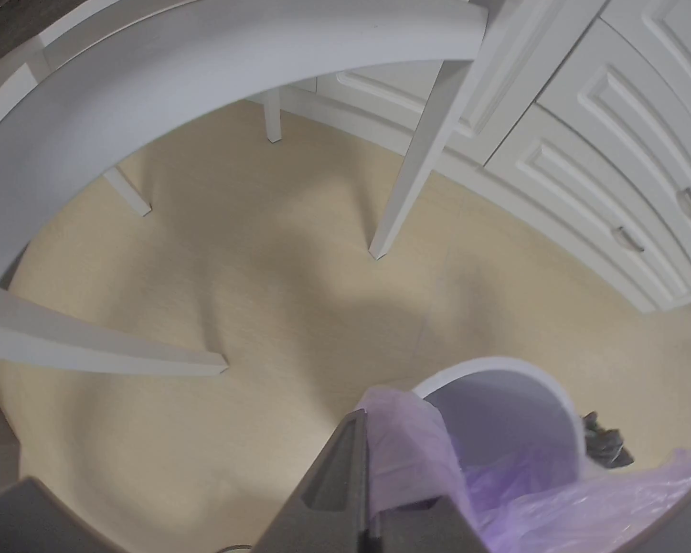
the spot at (314, 241) distance from lens (metres) ... 0.45
the spot at (255, 384) distance from lens (metres) ... 0.36
the spot at (258, 317) distance from lens (metres) ... 0.39
